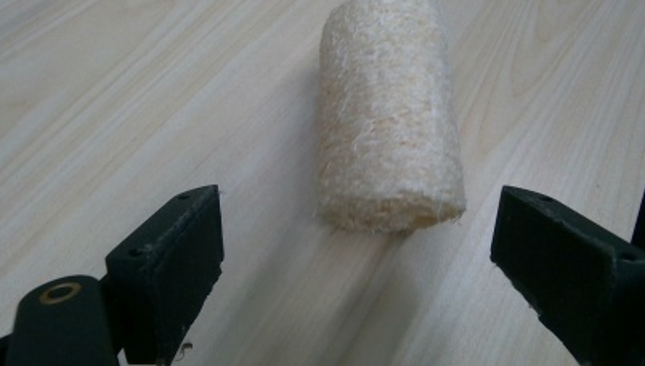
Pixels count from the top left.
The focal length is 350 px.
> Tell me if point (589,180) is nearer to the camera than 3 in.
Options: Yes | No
No
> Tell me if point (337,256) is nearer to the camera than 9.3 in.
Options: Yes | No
Yes
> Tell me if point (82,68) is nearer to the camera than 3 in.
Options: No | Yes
No
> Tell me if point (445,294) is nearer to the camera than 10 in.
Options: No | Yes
Yes
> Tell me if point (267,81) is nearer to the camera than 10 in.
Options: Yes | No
Yes
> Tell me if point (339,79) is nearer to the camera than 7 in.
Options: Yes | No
Yes
